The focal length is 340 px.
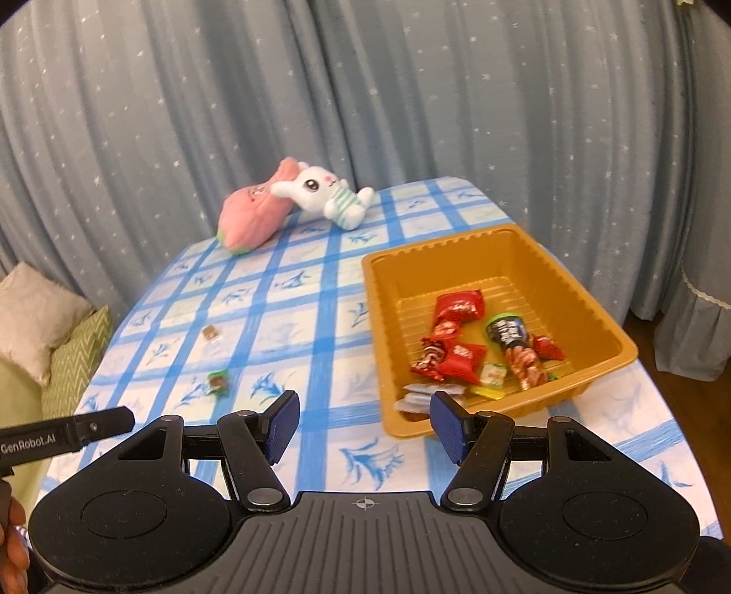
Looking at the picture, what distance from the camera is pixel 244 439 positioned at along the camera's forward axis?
0.253 feet

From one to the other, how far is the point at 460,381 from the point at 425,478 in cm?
9.4

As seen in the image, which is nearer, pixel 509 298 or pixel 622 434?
pixel 622 434

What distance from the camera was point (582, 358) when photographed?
276 millimetres

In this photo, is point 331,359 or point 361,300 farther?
point 361,300

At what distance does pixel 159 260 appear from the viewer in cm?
96.9

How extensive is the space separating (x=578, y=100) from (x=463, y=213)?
0.63 meters

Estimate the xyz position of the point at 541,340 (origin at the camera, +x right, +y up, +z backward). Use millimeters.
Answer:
(172, -23, -302)

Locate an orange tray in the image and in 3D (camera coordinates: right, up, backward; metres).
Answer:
[607, 329], at (0.206, -0.011, -0.237)

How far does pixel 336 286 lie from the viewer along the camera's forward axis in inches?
19.98

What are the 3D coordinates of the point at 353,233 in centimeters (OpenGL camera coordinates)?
(-2.0, 16.1, -64.9)

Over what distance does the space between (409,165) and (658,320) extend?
1292 mm

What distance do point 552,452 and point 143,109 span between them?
1066 mm

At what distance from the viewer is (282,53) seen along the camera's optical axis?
597 mm

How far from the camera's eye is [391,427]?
0.751ft

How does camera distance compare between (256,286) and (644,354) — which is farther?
(644,354)

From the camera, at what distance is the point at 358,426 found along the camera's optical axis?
308mm

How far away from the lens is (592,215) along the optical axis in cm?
92.2

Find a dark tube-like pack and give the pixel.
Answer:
(511, 338)
